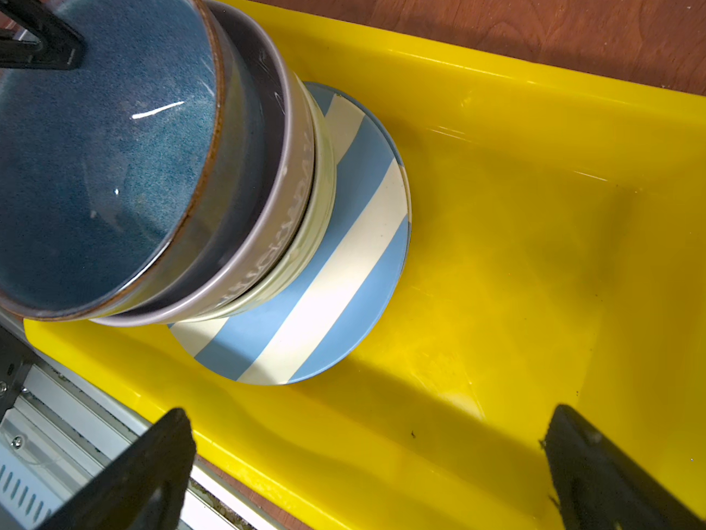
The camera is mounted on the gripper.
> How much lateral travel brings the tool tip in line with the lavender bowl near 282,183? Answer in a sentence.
My estimate is 3.4 centimetres left.
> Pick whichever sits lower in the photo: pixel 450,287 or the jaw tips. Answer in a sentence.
In the photo, the jaw tips appear lower than pixel 450,287.
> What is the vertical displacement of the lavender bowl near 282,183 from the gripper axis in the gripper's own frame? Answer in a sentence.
That's 3.0 centimetres up, gripper frame.
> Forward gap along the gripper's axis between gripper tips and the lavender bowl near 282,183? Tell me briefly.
8.3 centimetres along the approach axis.
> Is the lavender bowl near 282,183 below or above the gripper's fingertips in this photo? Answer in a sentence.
The lavender bowl near 282,183 appears above the gripper's fingertips in the photo.
